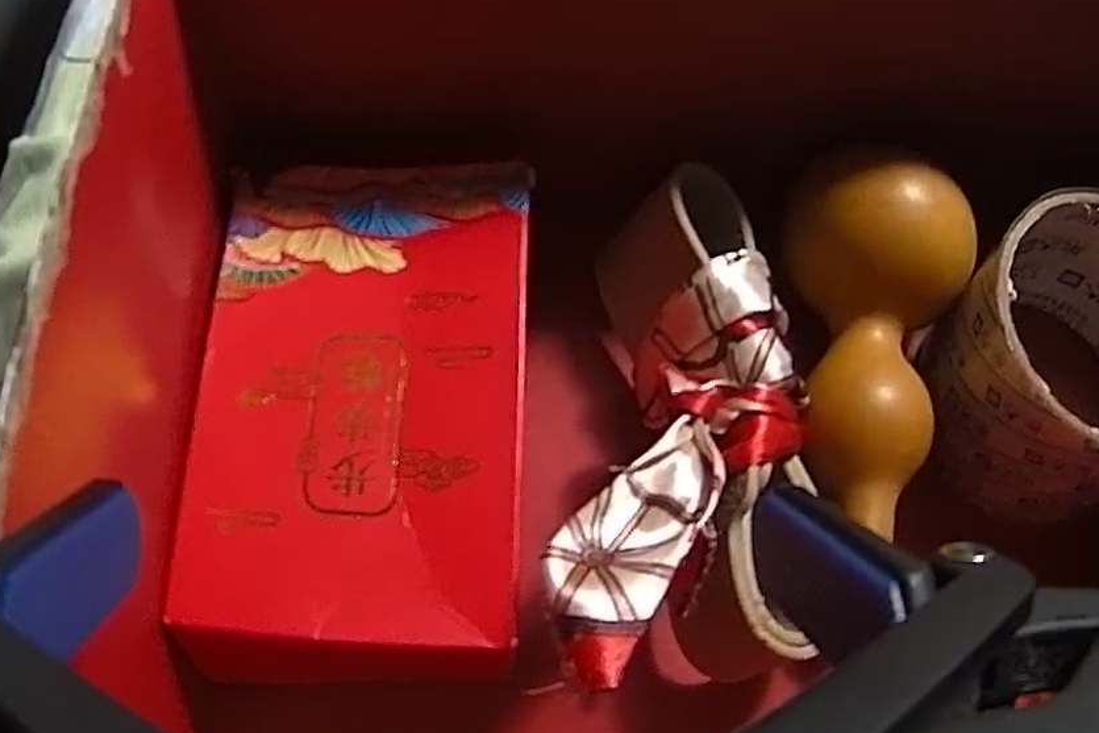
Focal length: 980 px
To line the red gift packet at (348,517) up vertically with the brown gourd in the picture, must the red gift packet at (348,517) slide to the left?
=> no
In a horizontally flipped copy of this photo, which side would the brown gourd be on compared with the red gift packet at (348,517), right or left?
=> left
